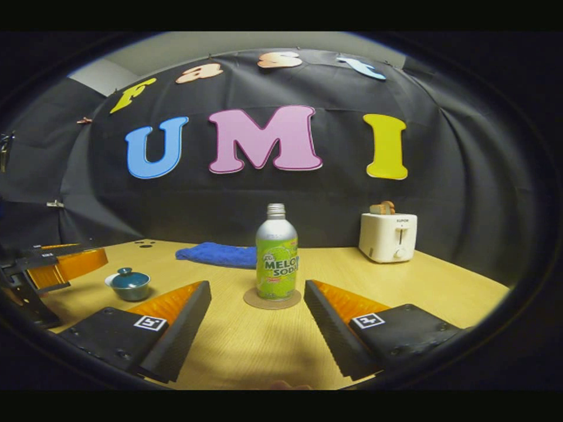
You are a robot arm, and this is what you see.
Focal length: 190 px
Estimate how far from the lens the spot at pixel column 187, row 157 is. 0.590 m
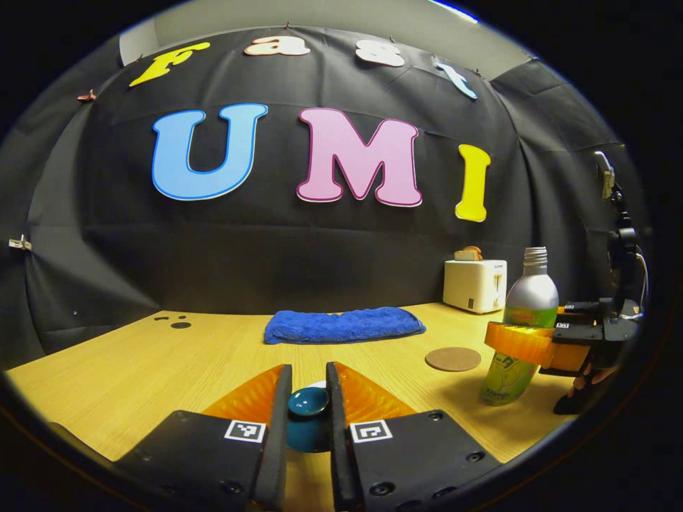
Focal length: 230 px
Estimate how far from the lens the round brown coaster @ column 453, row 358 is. 0.305 m
